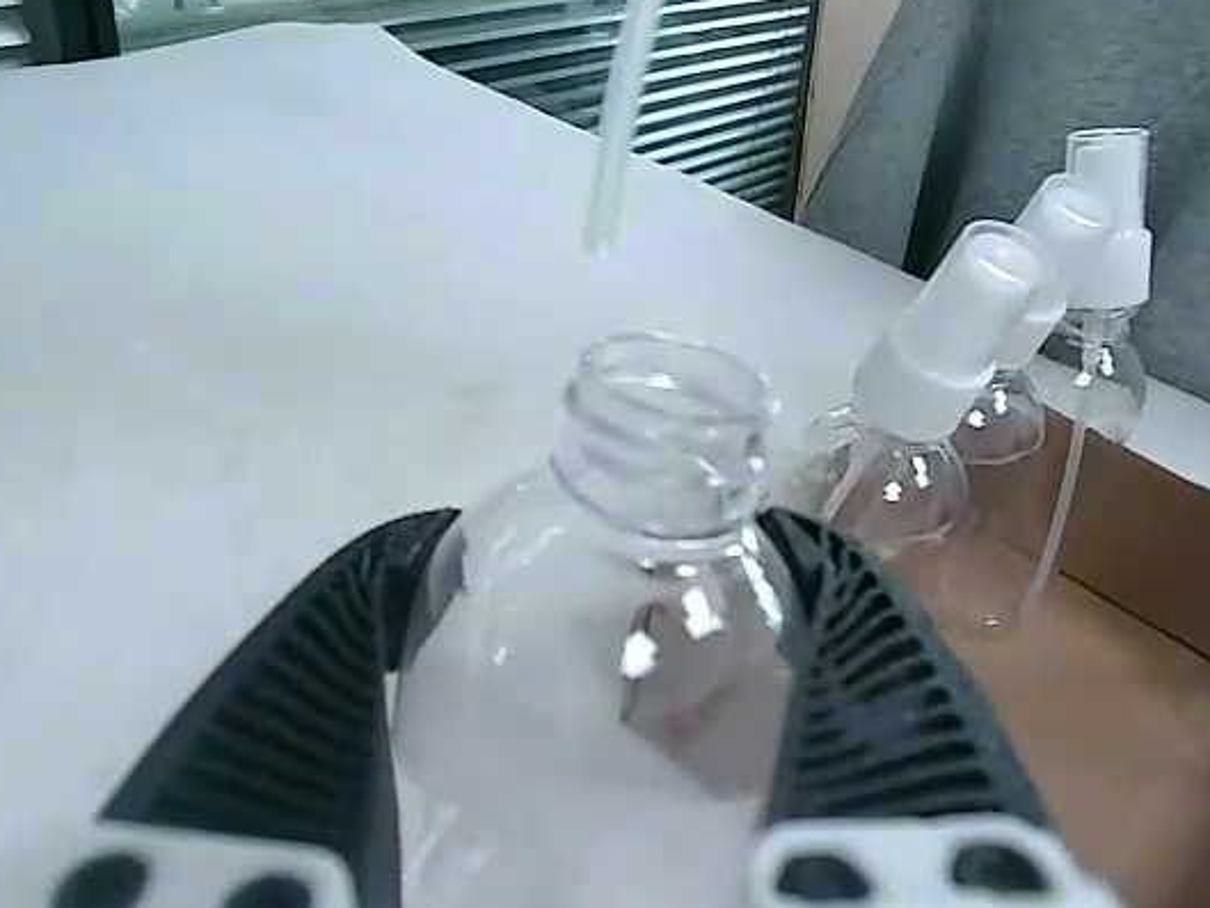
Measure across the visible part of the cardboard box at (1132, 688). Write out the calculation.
Actual size ≈ 12.4 cm
Edge pixels: (1132, 454), (1132, 906)
Size in pixels = 906 − 454 = 452 px
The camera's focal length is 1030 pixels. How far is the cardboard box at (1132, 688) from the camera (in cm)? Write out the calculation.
Distance from the camera = focal length × actual size / size in pixels = 1030 × 12.4 / 452 = 28.3 cm
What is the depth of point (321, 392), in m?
0.36
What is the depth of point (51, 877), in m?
0.07
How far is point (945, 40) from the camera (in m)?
0.49
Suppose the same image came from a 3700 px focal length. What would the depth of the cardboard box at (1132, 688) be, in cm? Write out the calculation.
Distance from the camera = focal length × actual size / size in pixels = 3700 × 12.4 / 452 = 101.5 cm
